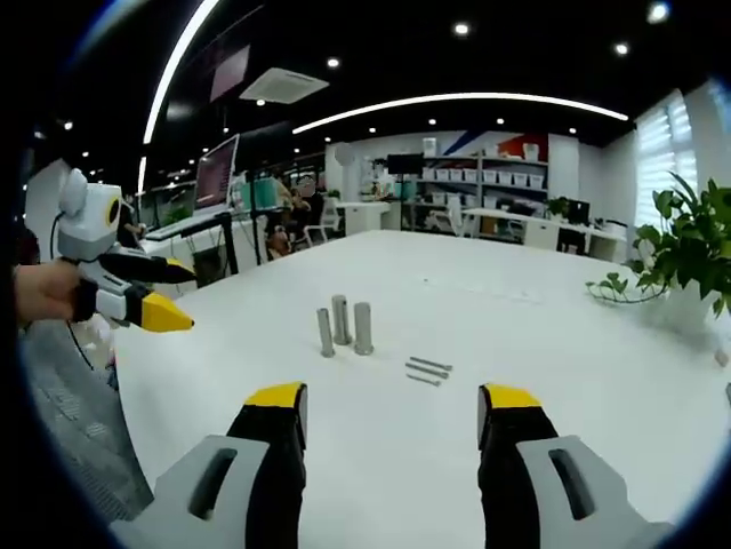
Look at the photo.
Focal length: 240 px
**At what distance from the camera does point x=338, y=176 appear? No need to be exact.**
5.8 m

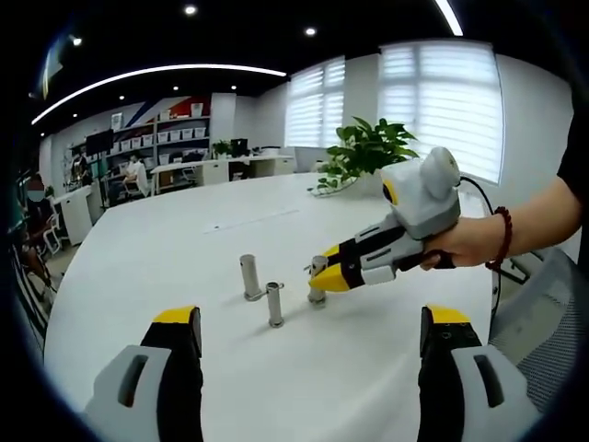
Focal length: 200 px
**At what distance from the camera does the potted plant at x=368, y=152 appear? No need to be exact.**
0.7 m

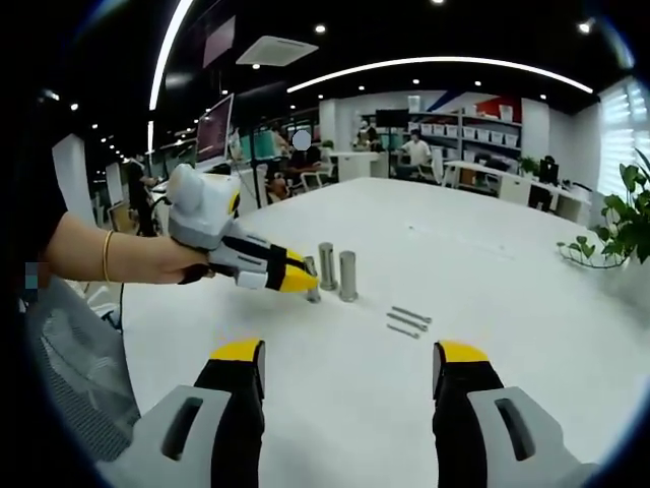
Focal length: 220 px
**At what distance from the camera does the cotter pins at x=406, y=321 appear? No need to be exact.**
0.2 m

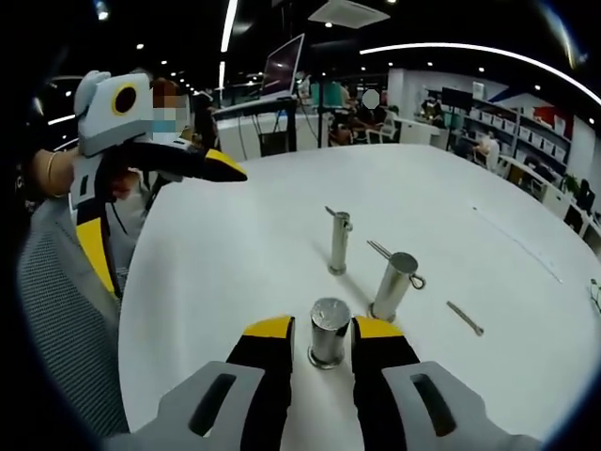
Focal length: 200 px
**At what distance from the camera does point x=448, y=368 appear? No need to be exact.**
0.1 m

